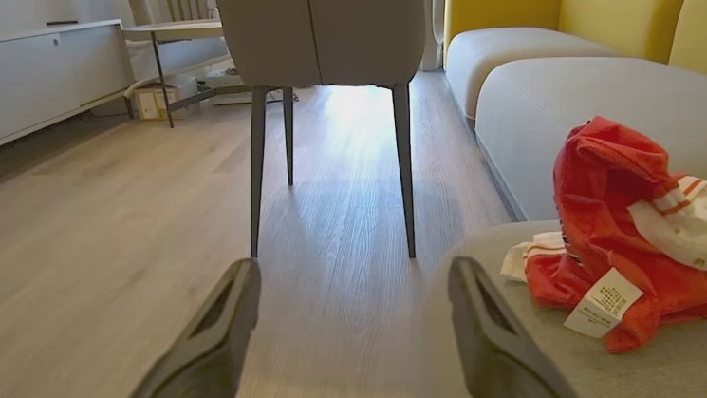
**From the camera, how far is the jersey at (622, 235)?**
30.7 centimetres

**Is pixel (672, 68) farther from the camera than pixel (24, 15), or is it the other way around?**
Pixel (24, 15)

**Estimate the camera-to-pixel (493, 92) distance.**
142.0 centimetres

